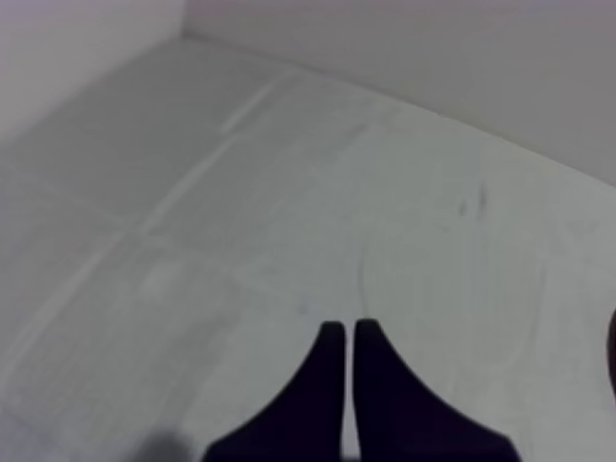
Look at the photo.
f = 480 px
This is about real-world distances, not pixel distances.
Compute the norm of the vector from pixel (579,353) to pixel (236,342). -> Best guess: 29.5cm.
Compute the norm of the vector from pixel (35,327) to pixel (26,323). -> Best guess: 0.8cm.
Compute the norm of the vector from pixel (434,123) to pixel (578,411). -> Best guess: 42.6cm.
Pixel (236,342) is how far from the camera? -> About 32.4cm from the camera.
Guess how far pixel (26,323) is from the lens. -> About 29.8cm from the camera.
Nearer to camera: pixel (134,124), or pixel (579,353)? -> The nearer one is pixel (579,353).
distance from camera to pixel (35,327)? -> Approximately 29.9cm.
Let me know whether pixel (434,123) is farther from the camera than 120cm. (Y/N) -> N
